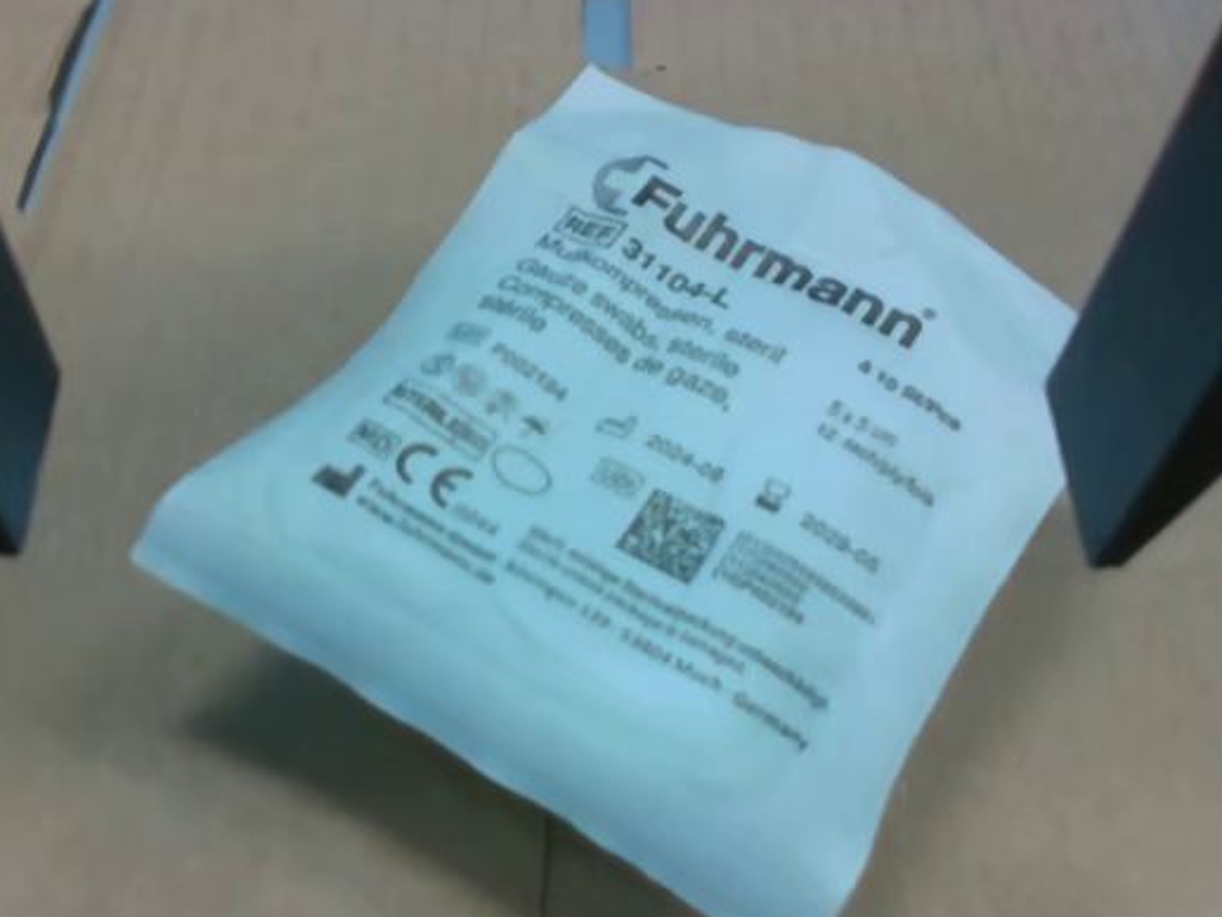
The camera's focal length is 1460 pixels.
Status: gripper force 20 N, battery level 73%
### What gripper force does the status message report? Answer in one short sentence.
The reported gripper force is 20 N.

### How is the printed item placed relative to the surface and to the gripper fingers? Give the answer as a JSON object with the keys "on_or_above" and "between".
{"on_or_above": "beige surface", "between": "two dark gripper fingers"}

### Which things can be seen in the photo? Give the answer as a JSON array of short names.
["white printed packet", "dark gripper fingers", "beige surface"]

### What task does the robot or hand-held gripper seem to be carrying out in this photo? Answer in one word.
Picking

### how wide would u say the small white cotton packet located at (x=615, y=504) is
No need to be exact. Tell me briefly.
In reality, the small white cotton packet located at (x=615, y=504) is 69mm wide.

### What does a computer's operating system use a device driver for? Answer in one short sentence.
It uses a device driver to communicate with a piece of hardware.

